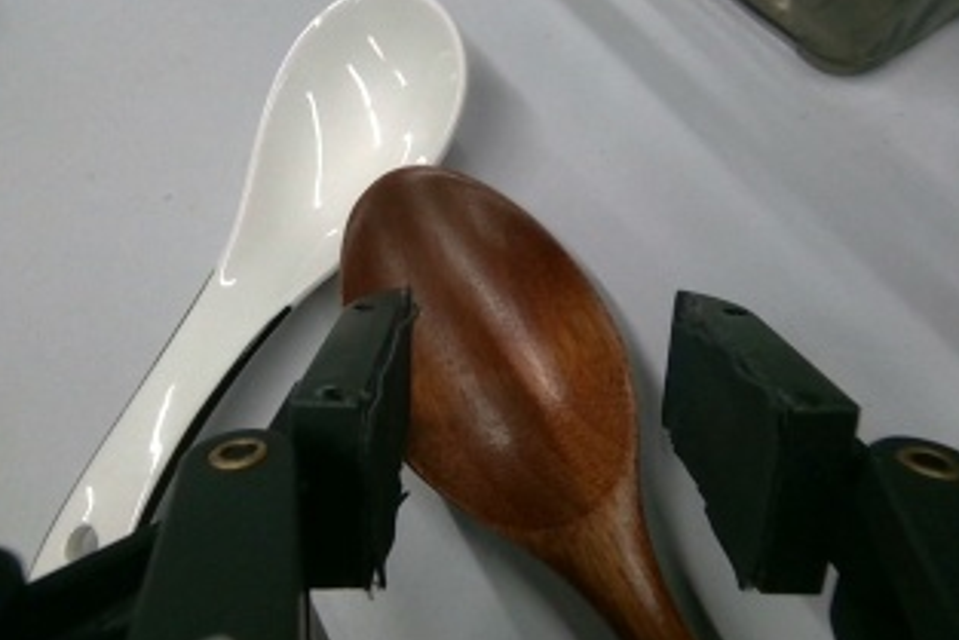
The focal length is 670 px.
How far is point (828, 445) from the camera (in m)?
0.061
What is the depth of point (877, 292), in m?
0.115
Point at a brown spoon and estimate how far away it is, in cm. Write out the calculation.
Position in the image: (522, 448)
Edges: (423, 170), (596, 606)
Size in pixels = √((596 - 423)² + (606 - 170)²) = 469 px
Physical size ≈ 6.8 cm
Depth = focal length × physical size / size in pixels = 670 × 6.8 / 469 = 9.7 cm
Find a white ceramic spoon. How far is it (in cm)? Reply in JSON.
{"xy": [369, 90], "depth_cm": 12.9}
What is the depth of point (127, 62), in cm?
17.0
